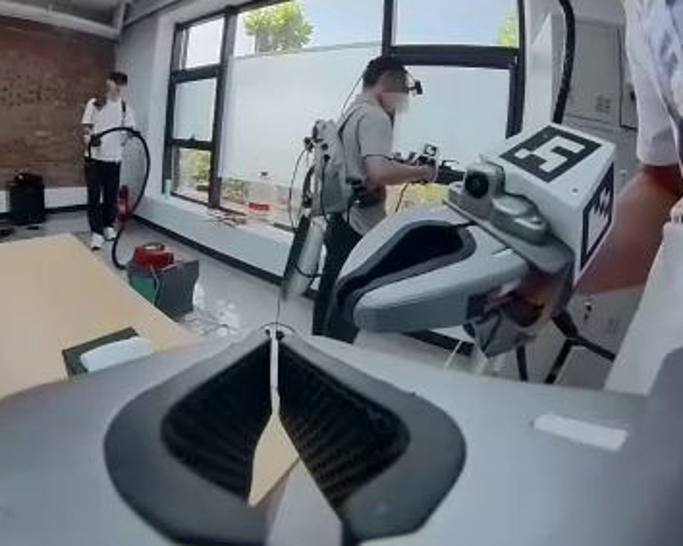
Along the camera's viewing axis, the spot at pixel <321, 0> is 180 centimetres out.
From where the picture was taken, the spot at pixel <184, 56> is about 249 centimetres away.
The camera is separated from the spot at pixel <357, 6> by 173 centimetres.
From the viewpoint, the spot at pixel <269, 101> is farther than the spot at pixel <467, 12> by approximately 75 centimetres.
